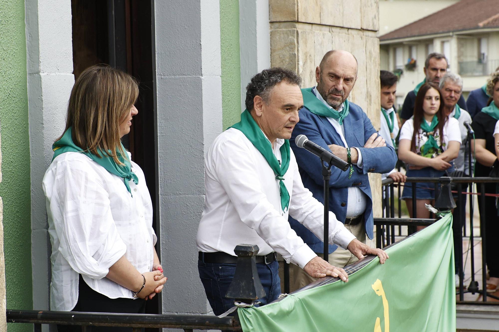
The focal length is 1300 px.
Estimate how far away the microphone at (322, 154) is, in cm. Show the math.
Edge pixels: (295, 137), (346, 170)
Actual size across the line of sight: about 27.4 cm
Size in pixels = sqrt((346 - 295)^2 + (170 - 137)^2) = 61 px
Depth = focal length * actual size / size in pixels = 1300 * 27.4 / 61 = 583.9 cm
